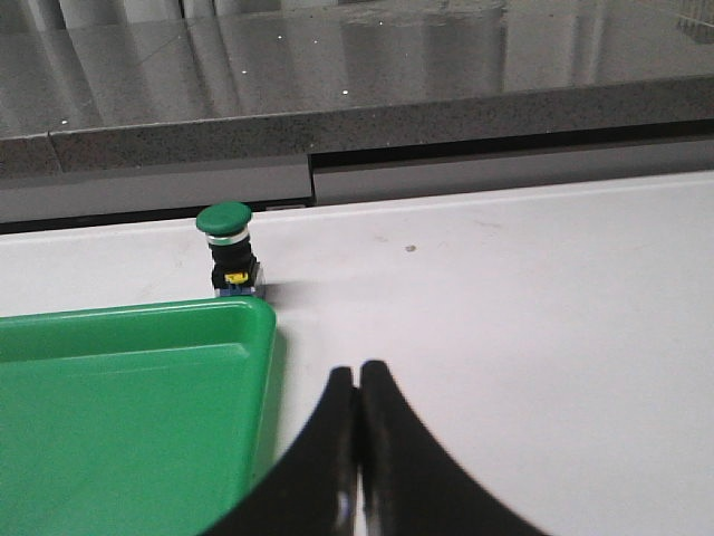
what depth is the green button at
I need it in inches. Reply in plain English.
Its depth is about 14.7 inches.

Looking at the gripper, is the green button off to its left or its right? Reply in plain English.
Left, judging by the image.

